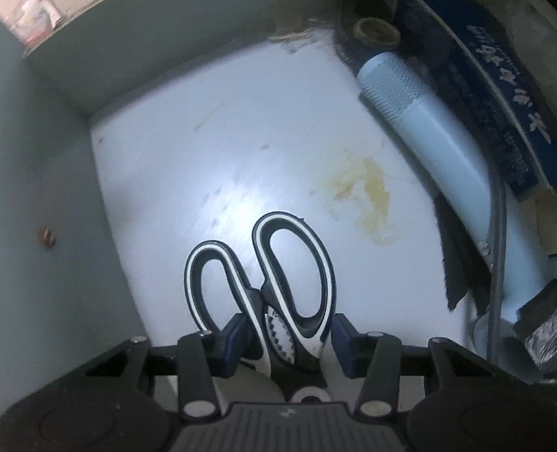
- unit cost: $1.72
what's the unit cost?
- it's $1.72
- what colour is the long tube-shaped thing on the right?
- it's light blue.
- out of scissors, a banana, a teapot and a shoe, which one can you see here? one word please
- scissors
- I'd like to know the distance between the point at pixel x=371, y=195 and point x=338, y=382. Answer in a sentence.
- My estimate is 0.12 meters.
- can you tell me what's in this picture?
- a gripper is reaching down to a pair of scissors in what looks like a drawer or bin, with a few other items off to the right.
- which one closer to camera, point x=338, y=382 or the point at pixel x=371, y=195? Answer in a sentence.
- The nearer one is point x=338, y=382.
